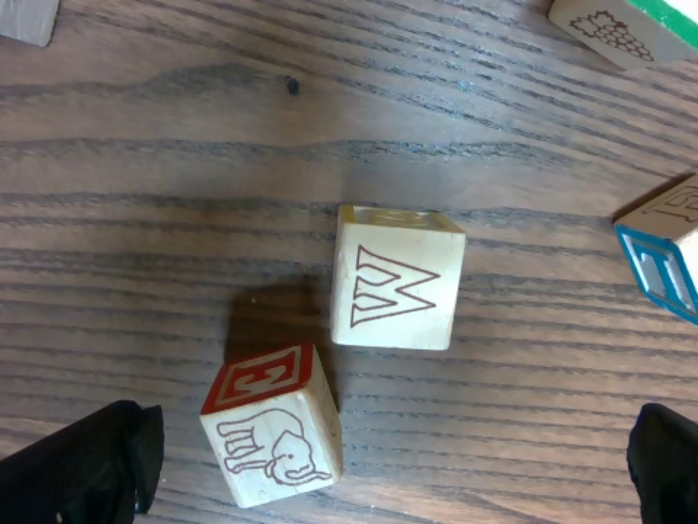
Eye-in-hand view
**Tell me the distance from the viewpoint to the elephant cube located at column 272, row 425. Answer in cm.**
about 12.1 centimeters

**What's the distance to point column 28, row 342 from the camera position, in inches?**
about 5.8 inches

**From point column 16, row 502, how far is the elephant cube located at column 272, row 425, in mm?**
about 62 millimeters

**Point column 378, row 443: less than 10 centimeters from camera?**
no

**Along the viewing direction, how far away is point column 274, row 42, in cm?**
about 12.6 centimeters

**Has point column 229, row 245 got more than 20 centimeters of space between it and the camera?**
no

